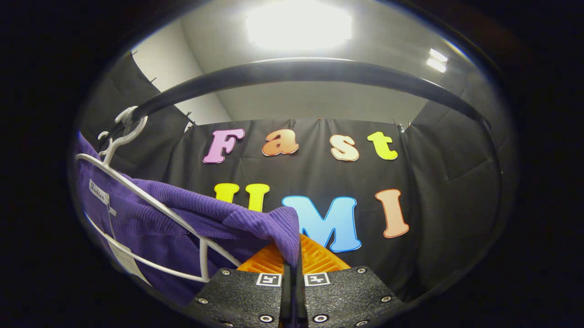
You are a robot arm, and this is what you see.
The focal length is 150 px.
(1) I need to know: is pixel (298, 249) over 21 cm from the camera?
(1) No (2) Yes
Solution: 1
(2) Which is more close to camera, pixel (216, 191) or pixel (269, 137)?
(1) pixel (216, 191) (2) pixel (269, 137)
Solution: 1
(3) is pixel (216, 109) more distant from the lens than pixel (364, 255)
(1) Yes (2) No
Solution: 1
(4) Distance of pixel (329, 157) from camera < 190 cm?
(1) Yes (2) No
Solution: 1
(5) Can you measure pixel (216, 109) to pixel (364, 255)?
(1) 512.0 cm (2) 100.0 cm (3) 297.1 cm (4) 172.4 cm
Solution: 3
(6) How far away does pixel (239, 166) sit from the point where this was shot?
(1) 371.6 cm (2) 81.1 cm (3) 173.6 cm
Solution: 2
